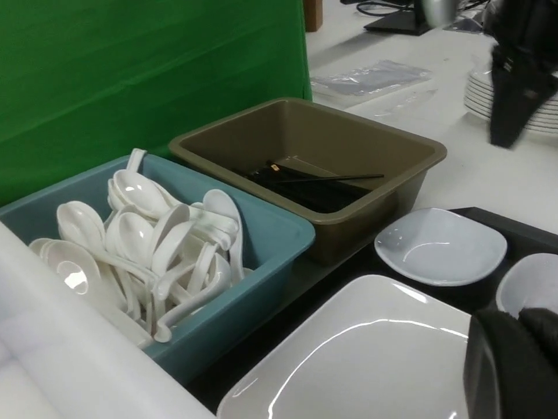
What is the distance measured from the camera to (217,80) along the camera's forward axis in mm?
740

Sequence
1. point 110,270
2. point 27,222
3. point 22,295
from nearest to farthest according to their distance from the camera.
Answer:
point 22,295, point 110,270, point 27,222

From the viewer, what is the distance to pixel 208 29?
699 mm

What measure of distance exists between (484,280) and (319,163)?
322 millimetres

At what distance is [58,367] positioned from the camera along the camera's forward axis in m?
0.394

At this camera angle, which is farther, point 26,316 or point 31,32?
point 31,32

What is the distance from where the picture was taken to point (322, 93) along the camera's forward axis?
1097 mm

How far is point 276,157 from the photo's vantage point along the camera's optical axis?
0.818 metres

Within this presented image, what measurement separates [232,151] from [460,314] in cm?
40.1

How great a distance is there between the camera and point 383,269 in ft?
1.900

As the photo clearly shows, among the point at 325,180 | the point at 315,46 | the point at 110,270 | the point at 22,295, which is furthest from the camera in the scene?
the point at 315,46

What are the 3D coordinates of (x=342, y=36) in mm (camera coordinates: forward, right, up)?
(1504, 182, 494)

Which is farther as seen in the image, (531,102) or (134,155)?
(134,155)

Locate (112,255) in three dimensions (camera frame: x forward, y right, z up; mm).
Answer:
(507, -157, -44)

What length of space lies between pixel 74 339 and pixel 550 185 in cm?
65.4

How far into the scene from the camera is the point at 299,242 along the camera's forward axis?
0.503 meters

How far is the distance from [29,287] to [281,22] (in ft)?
1.820

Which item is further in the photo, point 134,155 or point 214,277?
point 134,155

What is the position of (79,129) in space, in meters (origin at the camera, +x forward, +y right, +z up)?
(0.621, -0.229, 0.092)

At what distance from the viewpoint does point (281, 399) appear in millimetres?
441

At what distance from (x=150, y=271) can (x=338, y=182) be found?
1.095 feet

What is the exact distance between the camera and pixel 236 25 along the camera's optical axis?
729 millimetres

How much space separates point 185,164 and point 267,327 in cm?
27.1
